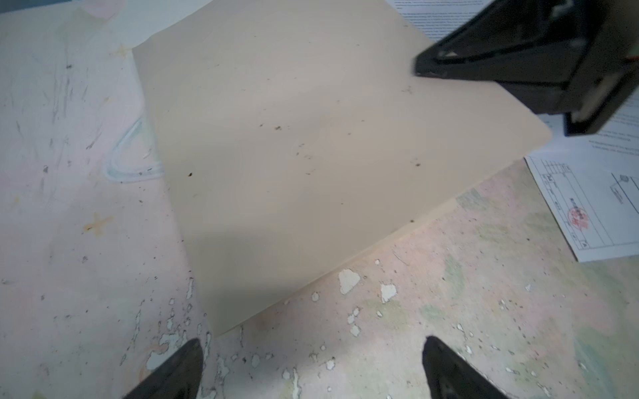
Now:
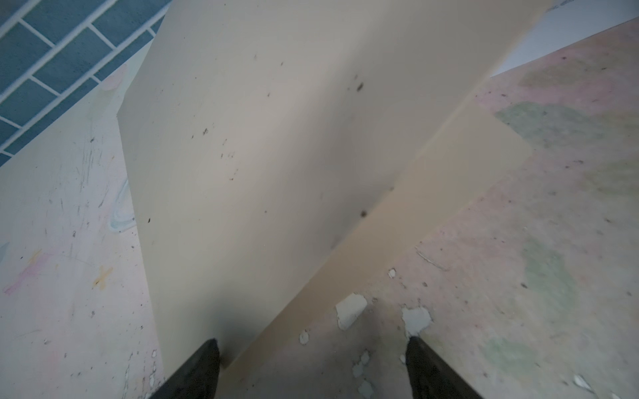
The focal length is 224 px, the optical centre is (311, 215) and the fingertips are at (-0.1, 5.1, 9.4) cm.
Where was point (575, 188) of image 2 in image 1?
[471, 232]
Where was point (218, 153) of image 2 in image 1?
[293, 149]
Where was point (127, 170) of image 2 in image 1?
[148, 118]
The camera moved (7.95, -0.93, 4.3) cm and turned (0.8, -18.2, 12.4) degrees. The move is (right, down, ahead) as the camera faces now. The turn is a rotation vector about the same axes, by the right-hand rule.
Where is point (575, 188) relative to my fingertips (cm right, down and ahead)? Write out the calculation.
Match in image 1: (471, 232)
Lens distortion: small
With the camera's turn undone = (471, 232) rotated by (-0.8, 18.2, -12.4) degrees = (616, 185)
Parallax in x = 616 − 575 = 41 px
Pixels from centre = 616 − 311 = 305 px
Depth = (focal length × move right − pixels from centre × move ahead) ÷ parallax = (224 × 7.95 − 305 × 4.3) ÷ 41 = (1780.8 − 1311.5) ÷ 41 = 469.3 ÷ 41 = 11.4 cm
Right of the camera = (x − centre x) × depth ÷ focal length = (575 − 311) × 11.4 ÷ 224 = 13.4 cm
Down from the camera = (y − centre y) × depth ÷ focal length = (188 − 215) × 11.4 ÷ 224 = -1.4 cm
From the fingertips = (right, down, depth) − fingertips = (13.4, -1.4, 11.4) − (-0.1, 5.1, 9.4) = (13.5, -6.5, 2.0) cm
Between the fingers? no
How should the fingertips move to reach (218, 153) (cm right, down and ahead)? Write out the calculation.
Match in image 1: (293, 149)
Lens distortion: small
With the camera's turn undone = (293, 149) rotated by (-0.8, 18.2, -12.4) degrees = (351, 149)
Parallax in x = 351 − 218 = 133 px
Pixels from centre = 351 − 311 = 40 px
Depth = (focal length × move right − pixels from centre × move ahead) ÷ parallax = (224 × 7.95 − 40 × 4.3) ÷ 133 = (1780.8 − 172) ÷ 133 = 1608.8 ÷ 133 = 12.1 cm
Right of the camera ≈ -5.0 cm
Down from the camera ≈ -3.2 cm
From the fingertips = (right, down, depth) − fingertips = (-5.0, -3.2, 12.1) − (-0.1, 5.1, 9.4) = (-4.9, -8.3, 2.7) cm
Between the fingers? no
